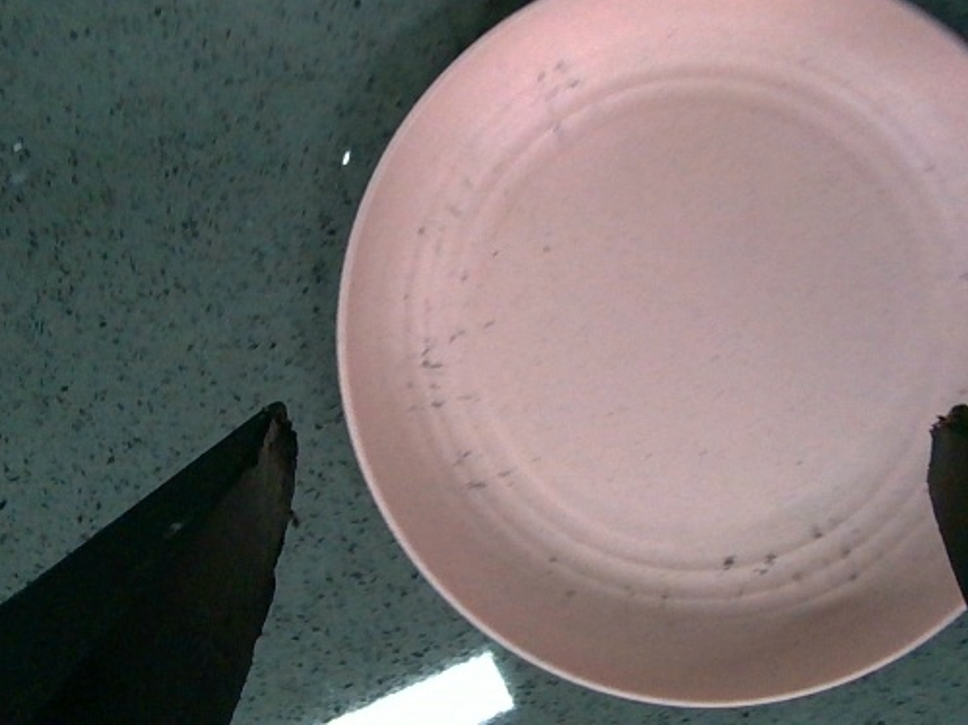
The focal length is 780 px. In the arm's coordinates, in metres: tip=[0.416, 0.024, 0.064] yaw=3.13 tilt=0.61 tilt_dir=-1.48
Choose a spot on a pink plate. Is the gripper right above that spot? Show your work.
Pink plate: pixel (718, 220)
Where the gripper would land: (595, 377)
Offset right in the picture ≈ 0.039 m
Offset up in the picture ≈ 0.053 m
Picture right, in the arm's axes = (cos(yaw), sin(yaw)) = (cos(3.13), sin(3.13)) = (-1.000, 0.012)
Picture up, in the arm's axes = (-sin(yaw), cos(yaw)) = (-0.012, -1.000)
Move = offset right * picture right + offset up * picture up = 0.039 * (-1.000, 0.012) + 0.053 * (-0.012, -1.000) = (-0.040, -0.053) m
New position = tip + move = (0.416, 0.024) + (-0.040, -0.053) = (0.376, -0.029) m
Distance to move = sqrt((-0.040)^2 + (-0.053)^2) = 0.066 m
Lined up (within 0.02 m)? 0.066 >= 0.02, so no
